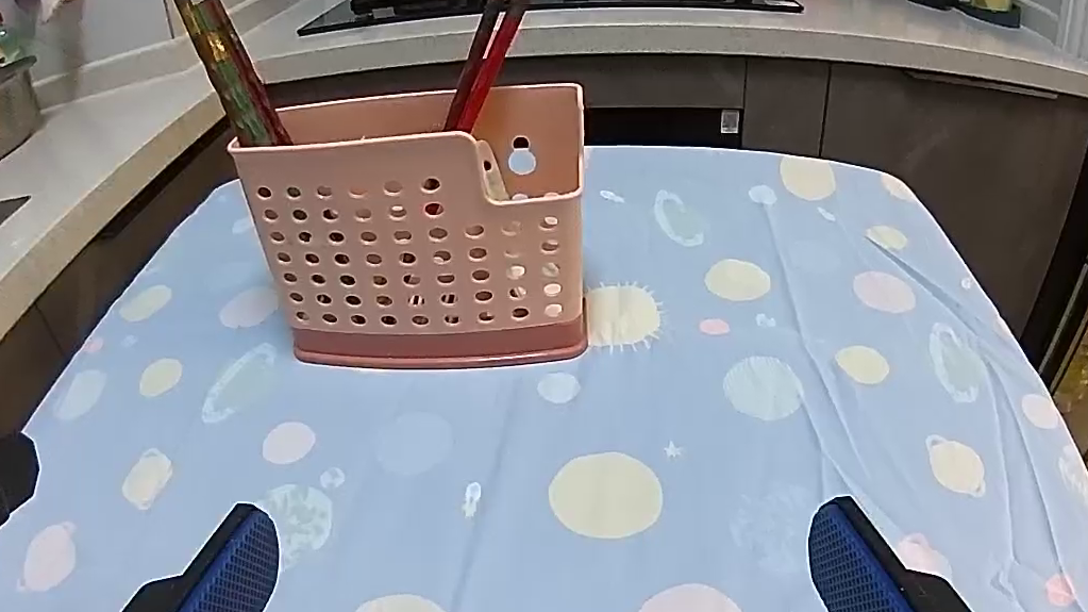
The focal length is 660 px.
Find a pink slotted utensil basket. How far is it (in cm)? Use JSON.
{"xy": [395, 262], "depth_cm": 34.2}
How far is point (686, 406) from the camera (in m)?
0.349
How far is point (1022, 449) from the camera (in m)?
0.300
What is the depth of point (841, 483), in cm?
29.8
